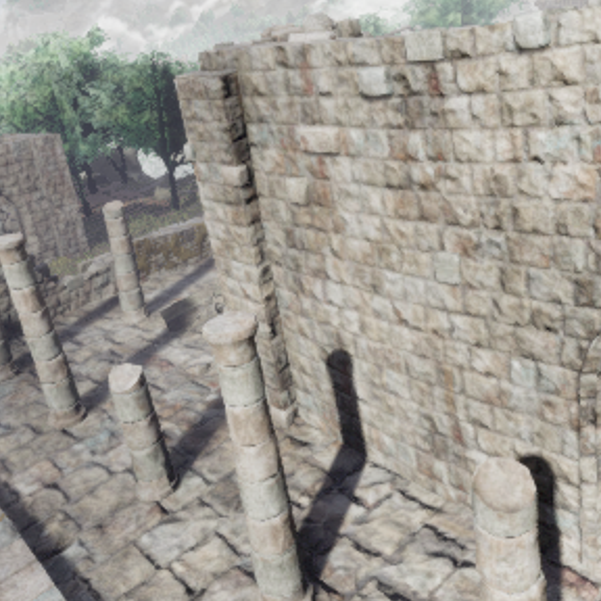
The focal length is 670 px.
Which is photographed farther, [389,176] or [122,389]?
[122,389]

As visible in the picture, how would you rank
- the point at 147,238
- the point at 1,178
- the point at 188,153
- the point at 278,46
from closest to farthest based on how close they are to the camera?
the point at 278,46 → the point at 188,153 → the point at 147,238 → the point at 1,178

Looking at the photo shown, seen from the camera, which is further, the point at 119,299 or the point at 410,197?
the point at 119,299

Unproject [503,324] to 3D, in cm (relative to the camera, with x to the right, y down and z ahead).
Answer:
(259, 26, 845)

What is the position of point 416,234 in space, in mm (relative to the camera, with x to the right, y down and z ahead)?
(1586, -934, 8949)

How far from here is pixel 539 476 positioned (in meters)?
8.99

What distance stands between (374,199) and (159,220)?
2843 cm

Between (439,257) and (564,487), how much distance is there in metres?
3.29

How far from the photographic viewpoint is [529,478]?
5531 millimetres

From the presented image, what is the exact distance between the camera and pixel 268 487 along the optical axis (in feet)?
27.4

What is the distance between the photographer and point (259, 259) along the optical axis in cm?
1152

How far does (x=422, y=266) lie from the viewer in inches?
358

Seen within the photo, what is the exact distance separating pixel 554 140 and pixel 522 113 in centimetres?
47

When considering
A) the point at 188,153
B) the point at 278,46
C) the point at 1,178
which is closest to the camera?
the point at 278,46

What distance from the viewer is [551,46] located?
6.55m

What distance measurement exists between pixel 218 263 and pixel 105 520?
4.52 meters

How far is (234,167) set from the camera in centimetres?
1069

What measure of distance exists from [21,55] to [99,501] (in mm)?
45934

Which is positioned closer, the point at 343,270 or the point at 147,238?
the point at 343,270

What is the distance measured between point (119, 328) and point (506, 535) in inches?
576

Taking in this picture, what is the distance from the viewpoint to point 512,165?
746 centimetres

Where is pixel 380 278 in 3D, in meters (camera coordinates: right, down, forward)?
(1.19, -0.37, 9.77)

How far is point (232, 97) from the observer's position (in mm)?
10348
